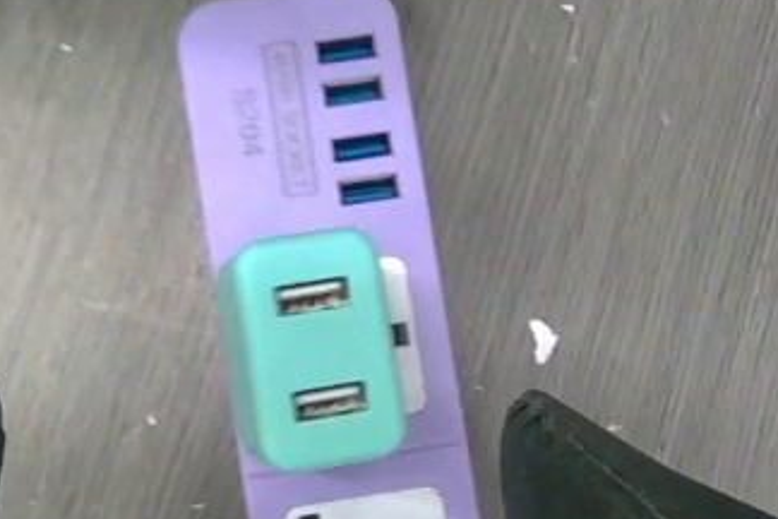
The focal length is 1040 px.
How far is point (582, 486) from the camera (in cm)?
11.0
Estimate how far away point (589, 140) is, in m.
0.256
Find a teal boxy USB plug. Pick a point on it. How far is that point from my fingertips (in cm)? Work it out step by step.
Where the fingertips would meet: at (242, 413), depth ≈ 14.9 cm
Teal boxy USB plug: at (308, 339), depth ≈ 17.6 cm
Ahead = object depth − fingertip depth = 17.6 − 14.9 = 2.7 cm
Right of the fingertips ≈ 1.1 cm
Down from the fingertips ≈ -0.9 cm
Straight-line distance = √(ahead² + right² + down²) = √(2.7² + 1.1² + (-0.9)²) = 3.1 cm
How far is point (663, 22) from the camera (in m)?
0.258
